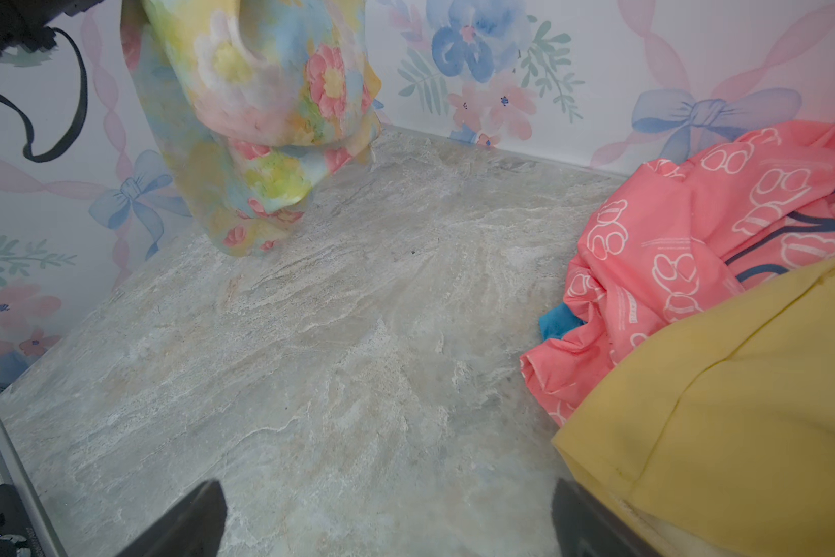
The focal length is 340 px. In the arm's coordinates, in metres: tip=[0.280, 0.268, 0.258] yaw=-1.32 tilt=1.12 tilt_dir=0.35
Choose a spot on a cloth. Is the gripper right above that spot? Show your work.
Cloth: at (785, 197)
Where the gripper would land: (441, 550)
Offset right in the picture ≈ 0.309 m
Offset up in the picture ≈ 0.214 m
Picture right, in the arm's axes = (cos(yaw), sin(yaw)) = (cos(-1.32), sin(-1.32)) = (0.248, -0.969)
Picture up, in the arm's axes = (-sin(yaw), cos(yaw)) = (0.969, 0.248)
Move = offset right × picture right + offset up × picture up = 0.309 × (0.248, -0.969) + 0.214 × (0.969, 0.248) = (0.284, -0.246) m
Target = tip + move = (0.280, 0.268) + (0.284, -0.246) = (0.564, 0.022) m
Length of the move = √(0.284² + (-0.246)²) = 0.376 m
Lined up (within 0.02 m)? 0.376 ≥ 0.02, so no
